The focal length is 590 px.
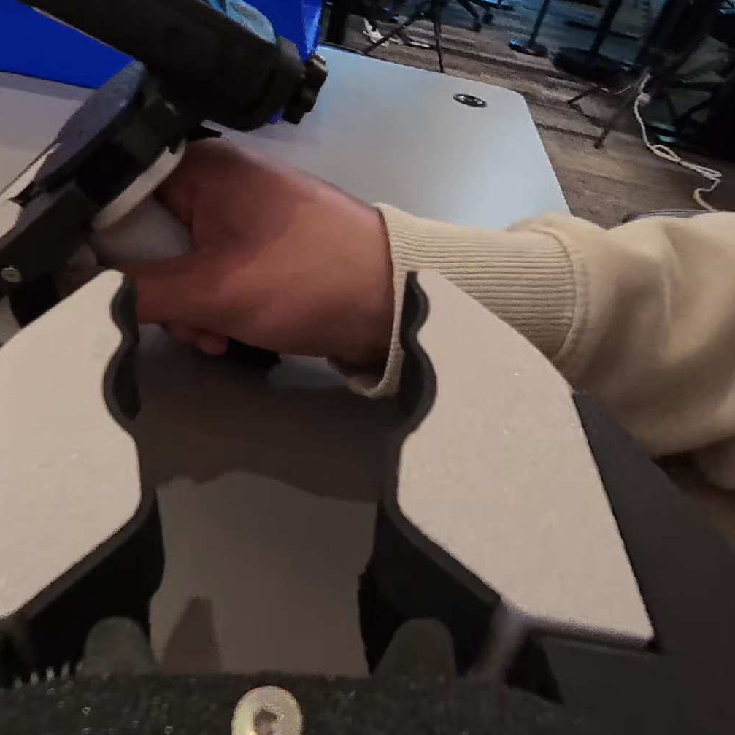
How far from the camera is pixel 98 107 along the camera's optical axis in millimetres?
181

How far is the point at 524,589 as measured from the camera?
2.73 inches

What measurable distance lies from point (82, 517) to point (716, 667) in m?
0.068

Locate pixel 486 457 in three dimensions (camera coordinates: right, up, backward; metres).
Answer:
(0.015, -0.011, -0.084)

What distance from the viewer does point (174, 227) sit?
0.684ft

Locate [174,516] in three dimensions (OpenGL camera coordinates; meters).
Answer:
(-0.069, -0.050, -0.199)

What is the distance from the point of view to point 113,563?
6.6 cm

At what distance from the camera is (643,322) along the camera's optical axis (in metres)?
0.236

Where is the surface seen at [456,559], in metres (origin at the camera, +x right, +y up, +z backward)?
(0.009, -0.021, -0.071)

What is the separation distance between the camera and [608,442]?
8.9 centimetres

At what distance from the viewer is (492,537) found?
0.243 feet

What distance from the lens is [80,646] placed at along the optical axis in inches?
2.58

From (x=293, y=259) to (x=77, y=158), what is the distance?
0.261ft

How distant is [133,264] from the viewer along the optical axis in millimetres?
201
